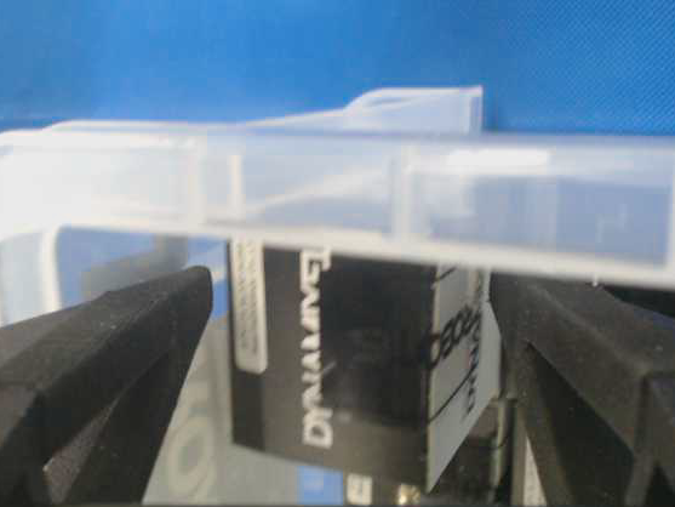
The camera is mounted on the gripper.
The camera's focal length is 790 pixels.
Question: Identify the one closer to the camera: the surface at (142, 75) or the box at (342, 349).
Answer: box at (342, 349)

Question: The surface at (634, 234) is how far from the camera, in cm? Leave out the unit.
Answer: 8.8

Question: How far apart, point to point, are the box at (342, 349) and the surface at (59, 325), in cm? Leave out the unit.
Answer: 6.8

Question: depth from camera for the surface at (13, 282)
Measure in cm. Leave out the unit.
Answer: 13.4

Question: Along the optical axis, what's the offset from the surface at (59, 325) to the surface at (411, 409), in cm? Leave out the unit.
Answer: 5.1

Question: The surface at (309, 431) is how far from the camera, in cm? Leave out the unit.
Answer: 17.0

